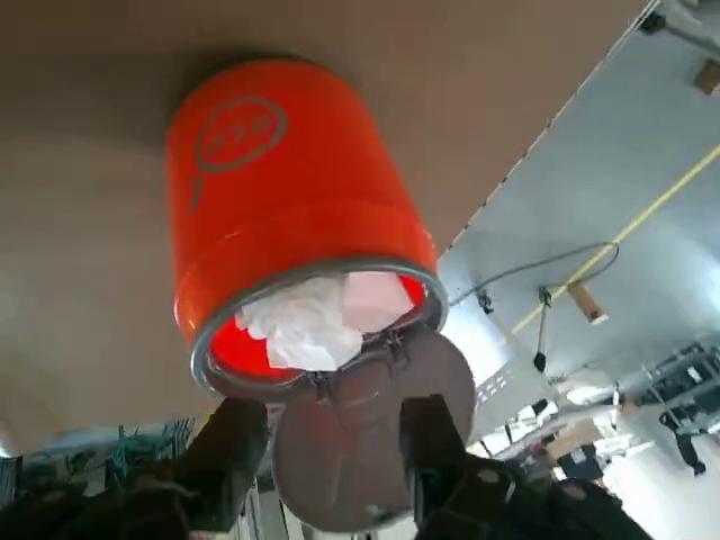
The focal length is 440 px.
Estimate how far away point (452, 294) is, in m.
2.185
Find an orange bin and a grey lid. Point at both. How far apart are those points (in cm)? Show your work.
Orange bin: pixel (288, 194), depth ~ 23.5 cm
Grey lid: pixel (339, 473), depth ~ 26.2 cm
Gap in the image plane ~ 16.6 cm
Depth gap = 26.2 - 23.5 = 2.7 cm
Straight-line distance = sqrt(gap in the image plane**2 + depth gap**2) = sqrt(16.6**2 + 2.7**2) = 16.8 cm
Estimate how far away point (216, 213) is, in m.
0.244
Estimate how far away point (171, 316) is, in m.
0.531
